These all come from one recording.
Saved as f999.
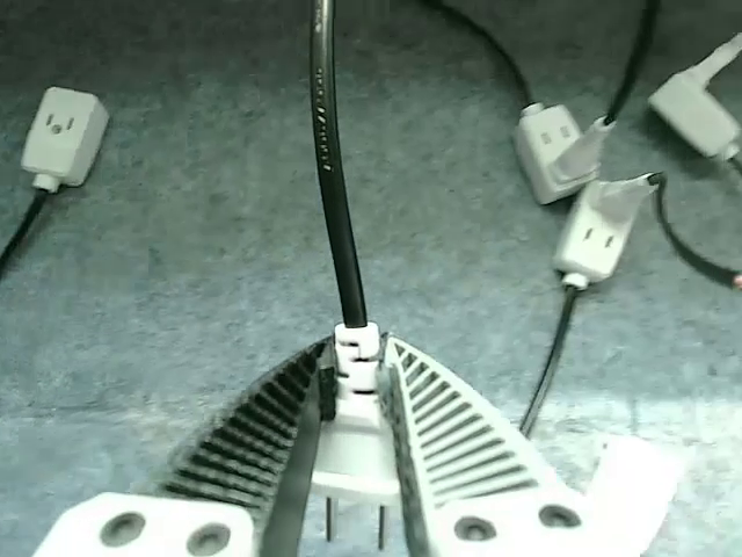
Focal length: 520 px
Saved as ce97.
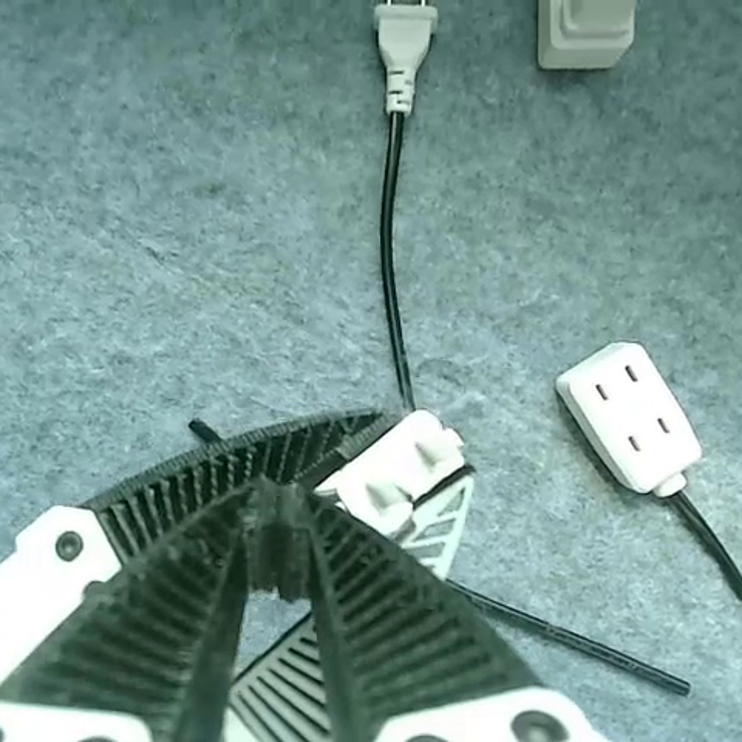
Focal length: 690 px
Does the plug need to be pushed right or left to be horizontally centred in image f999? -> right
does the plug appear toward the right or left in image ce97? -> right
